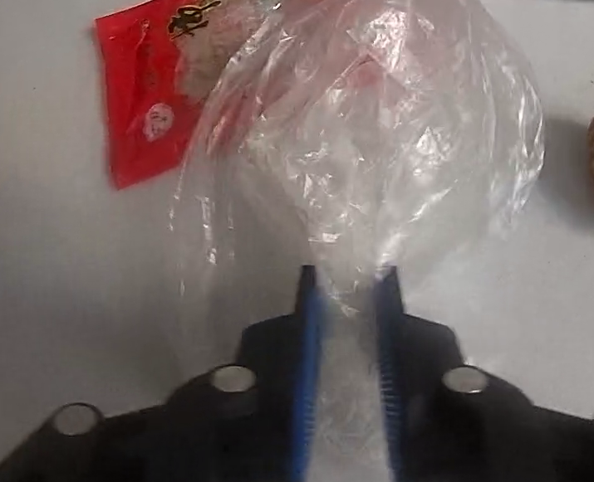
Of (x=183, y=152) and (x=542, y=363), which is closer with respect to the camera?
(x=542, y=363)

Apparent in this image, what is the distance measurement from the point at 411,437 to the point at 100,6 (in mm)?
224

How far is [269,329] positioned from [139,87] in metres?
0.122

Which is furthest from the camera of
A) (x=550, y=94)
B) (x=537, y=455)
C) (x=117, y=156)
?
(x=117, y=156)

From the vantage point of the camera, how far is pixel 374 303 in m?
0.117

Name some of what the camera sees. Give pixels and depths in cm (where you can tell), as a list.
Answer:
- red snack wrapper (174, 41): 18.2 cm
- clear plastic bag (374, 115)

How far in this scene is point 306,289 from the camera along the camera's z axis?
4.33 inches

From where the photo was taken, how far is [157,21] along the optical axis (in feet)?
0.619

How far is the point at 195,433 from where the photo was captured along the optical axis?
7.2 centimetres

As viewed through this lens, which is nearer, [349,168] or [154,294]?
[349,168]

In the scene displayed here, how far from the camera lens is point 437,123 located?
0.122m

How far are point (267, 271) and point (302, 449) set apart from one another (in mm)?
59

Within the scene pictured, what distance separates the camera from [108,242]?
0.163 m

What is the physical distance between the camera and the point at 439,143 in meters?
0.122

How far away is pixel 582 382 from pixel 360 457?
63 mm

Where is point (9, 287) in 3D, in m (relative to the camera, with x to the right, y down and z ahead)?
(-0.103, 0.020, 0.164)

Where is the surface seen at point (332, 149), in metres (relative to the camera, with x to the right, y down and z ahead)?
(0.008, -0.022, 0.121)

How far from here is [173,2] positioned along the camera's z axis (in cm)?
19.0
